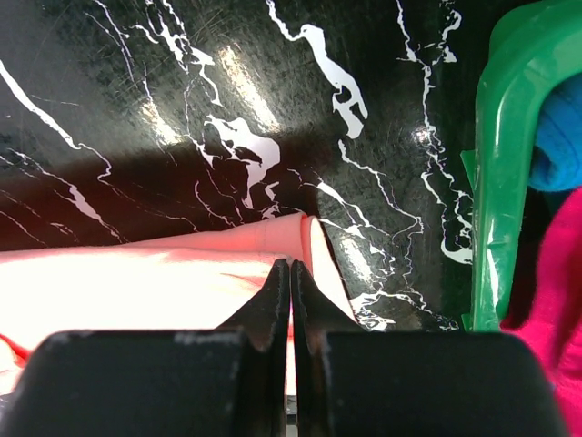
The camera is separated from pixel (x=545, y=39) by 0.074 metres.
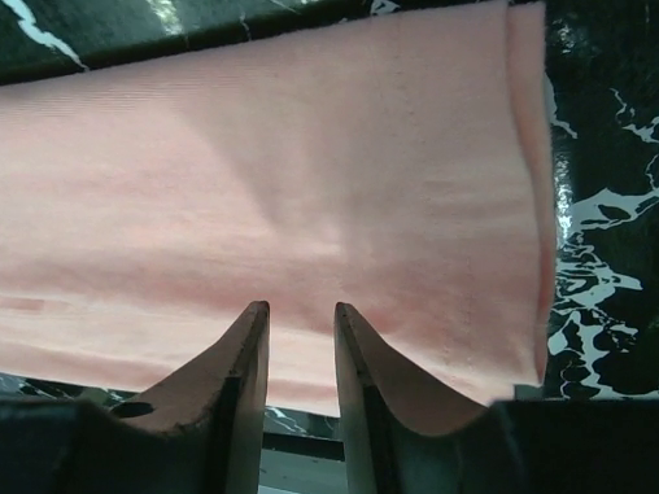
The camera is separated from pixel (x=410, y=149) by 0.131 metres.
